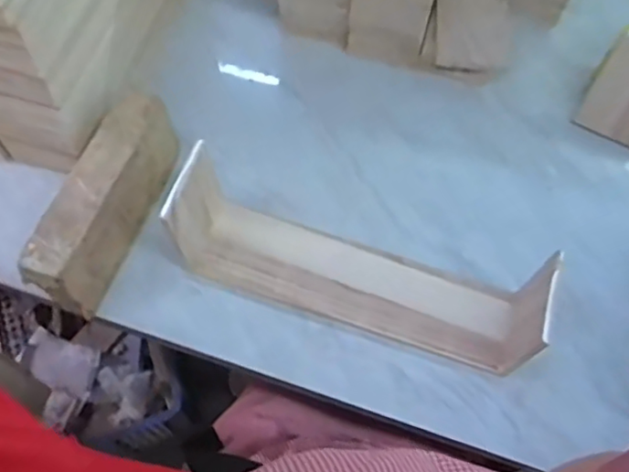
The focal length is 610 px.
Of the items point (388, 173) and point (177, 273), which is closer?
point (177, 273)

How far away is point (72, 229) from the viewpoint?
0.54 metres

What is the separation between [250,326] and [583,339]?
333 mm

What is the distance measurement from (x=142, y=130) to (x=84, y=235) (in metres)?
0.12

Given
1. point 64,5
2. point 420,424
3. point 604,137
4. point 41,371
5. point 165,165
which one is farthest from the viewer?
point 41,371

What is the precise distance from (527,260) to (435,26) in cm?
30.4

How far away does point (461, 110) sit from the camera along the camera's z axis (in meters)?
0.73

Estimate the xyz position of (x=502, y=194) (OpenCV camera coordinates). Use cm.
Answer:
(21.0, -4.6, 68.3)

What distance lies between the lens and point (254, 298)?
622mm

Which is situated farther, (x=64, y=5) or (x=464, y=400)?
(x=464, y=400)

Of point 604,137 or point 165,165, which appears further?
point 604,137

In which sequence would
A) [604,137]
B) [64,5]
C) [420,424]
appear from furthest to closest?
[604,137], [420,424], [64,5]

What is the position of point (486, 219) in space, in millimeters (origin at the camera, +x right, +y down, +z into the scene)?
(189, -18, 670)

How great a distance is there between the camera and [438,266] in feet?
2.13

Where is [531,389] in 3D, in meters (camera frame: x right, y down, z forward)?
(0.211, 0.149, 0.593)

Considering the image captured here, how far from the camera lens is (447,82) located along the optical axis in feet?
2.46

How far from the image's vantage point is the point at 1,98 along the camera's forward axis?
0.56 metres

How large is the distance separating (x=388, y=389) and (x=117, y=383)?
0.77 m

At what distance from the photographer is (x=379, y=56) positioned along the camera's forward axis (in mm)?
755

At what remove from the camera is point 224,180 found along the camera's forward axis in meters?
0.68

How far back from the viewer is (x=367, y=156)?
2.316 feet

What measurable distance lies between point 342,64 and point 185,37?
0.633 feet

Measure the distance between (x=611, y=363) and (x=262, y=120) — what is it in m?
0.46
